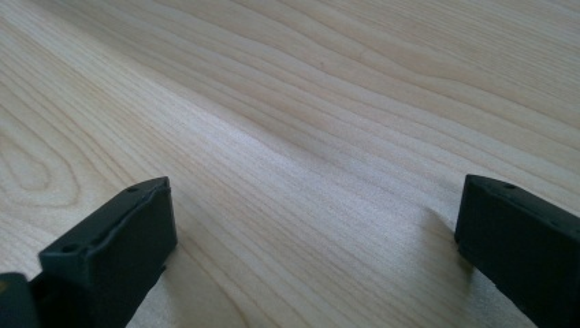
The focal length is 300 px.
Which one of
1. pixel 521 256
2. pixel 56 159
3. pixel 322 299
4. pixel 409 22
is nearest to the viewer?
pixel 521 256

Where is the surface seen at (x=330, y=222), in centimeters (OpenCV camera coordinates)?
(1.4, 2.1, 10.5)

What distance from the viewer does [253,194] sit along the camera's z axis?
10.9cm

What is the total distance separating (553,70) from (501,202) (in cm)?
11.6

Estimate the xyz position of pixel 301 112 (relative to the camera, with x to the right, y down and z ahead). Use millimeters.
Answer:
(5, -22, 127)

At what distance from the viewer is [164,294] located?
0.306ft

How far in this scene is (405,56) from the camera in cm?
14.3

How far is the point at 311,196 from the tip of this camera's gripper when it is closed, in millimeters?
6

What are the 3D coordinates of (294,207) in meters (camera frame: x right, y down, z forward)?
(0.002, 0.016, 0.107)

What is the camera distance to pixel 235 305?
0.092 metres

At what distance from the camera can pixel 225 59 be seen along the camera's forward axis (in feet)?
0.461

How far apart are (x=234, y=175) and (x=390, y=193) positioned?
5.9 cm

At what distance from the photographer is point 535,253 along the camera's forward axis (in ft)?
0.206

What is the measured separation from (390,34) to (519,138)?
7.6cm

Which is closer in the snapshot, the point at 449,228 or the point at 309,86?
the point at 449,228

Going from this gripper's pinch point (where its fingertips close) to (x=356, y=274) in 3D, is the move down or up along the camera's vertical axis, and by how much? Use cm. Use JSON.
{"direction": "down", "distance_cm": 3.0}

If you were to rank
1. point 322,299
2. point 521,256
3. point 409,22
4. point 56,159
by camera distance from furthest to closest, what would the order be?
1. point 409,22
2. point 56,159
3. point 322,299
4. point 521,256

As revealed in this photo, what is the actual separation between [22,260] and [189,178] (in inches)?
2.31

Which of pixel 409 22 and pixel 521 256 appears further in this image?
pixel 409 22

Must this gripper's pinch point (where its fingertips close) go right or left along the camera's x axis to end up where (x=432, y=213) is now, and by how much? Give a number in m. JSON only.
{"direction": "right", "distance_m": 0.043}

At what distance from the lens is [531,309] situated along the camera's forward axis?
64 millimetres

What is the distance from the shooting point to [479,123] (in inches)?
4.94

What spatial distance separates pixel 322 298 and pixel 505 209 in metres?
0.057

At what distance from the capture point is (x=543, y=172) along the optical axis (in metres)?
0.115

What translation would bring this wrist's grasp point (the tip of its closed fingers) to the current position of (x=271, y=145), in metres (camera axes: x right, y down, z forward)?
(-0.016, -0.014, 0.007)

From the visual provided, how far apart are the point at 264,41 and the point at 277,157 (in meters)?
0.066

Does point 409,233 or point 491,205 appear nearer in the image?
point 491,205
